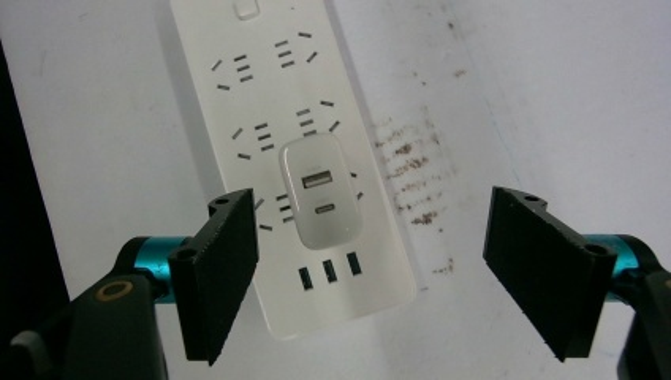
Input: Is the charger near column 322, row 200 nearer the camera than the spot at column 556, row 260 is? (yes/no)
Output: no
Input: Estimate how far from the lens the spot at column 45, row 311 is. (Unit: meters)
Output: about 0.227 meters
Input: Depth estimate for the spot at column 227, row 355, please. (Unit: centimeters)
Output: about 21.8 centimeters
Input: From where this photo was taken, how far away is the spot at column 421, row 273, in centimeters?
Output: about 21.2 centimeters
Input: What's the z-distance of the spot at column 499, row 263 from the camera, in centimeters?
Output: about 9.7 centimeters
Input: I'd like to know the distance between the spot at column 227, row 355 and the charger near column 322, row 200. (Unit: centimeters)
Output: about 12.0 centimeters
